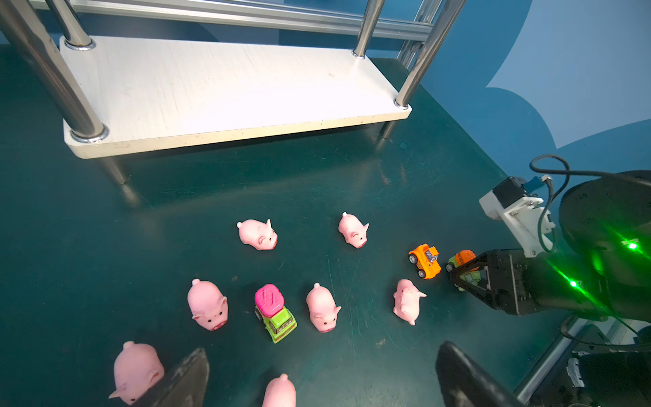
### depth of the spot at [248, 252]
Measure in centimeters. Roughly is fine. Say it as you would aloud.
Twenty-eight centimetres.

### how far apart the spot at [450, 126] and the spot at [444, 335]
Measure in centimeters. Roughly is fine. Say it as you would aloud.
Forty-nine centimetres.

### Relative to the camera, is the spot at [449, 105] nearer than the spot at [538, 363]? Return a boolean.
False

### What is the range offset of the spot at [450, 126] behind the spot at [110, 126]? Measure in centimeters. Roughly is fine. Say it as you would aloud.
Thirty-four centimetres.

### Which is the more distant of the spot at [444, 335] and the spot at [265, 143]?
The spot at [265, 143].

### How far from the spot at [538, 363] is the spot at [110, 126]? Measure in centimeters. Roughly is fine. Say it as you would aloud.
Sixty-one centimetres.

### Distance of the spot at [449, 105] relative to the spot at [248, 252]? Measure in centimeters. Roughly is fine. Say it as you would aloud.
Sixty-six centimetres.

